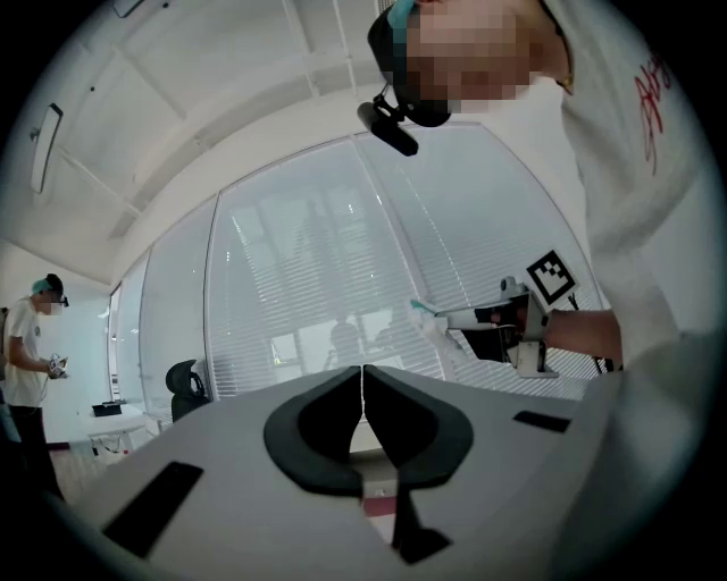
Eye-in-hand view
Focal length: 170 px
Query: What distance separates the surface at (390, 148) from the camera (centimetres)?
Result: 91.6 centimetres.
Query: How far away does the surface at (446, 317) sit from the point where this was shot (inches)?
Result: 8.7 inches.
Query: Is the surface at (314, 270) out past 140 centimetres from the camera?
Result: No.
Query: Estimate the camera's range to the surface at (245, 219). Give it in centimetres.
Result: 88.8 centimetres.
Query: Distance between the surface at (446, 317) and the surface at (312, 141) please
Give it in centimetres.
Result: 143.7 centimetres.
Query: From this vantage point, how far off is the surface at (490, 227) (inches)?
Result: 27.1 inches.
